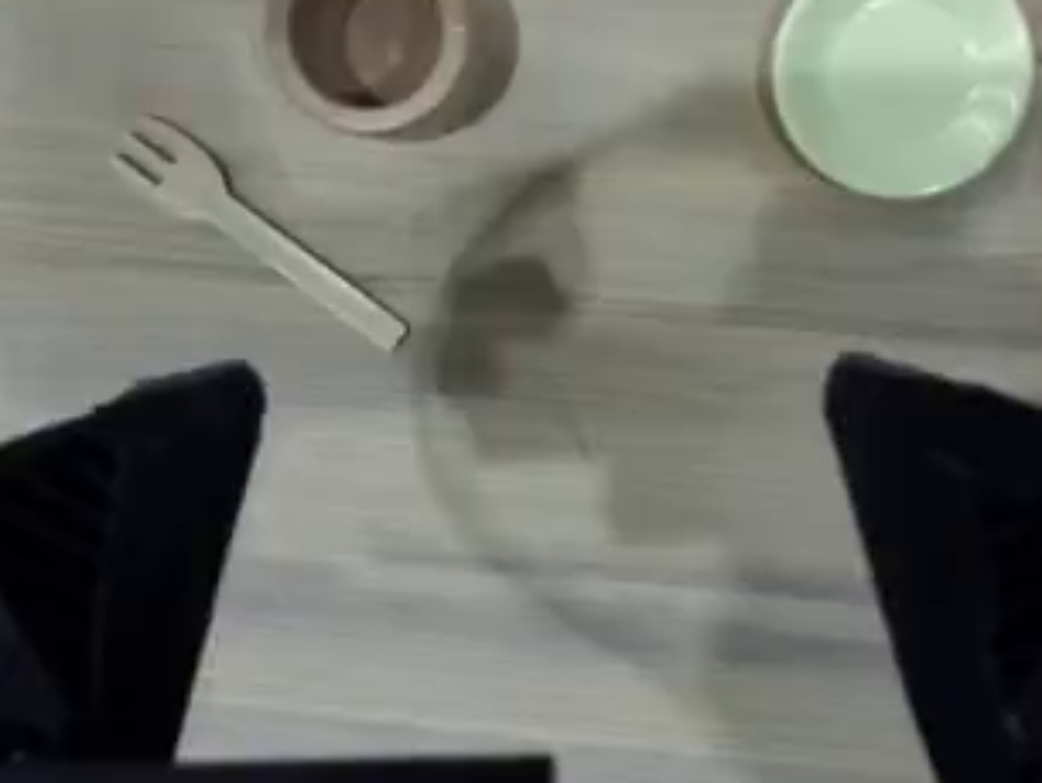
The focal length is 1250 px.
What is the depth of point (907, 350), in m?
0.41
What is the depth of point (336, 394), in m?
0.42
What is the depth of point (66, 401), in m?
0.42
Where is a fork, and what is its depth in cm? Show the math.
Location: (264, 244)
Edges: (126, 135), (407, 336)
Span in pixels = √((407 − 126)² + (336 − 135)²) = 345 px
Real span ≈ 11.5 cm
Depth = focal length × real span ÷ span in pixels = 1250 × 11.5 ÷ 345 = 41.7 cm
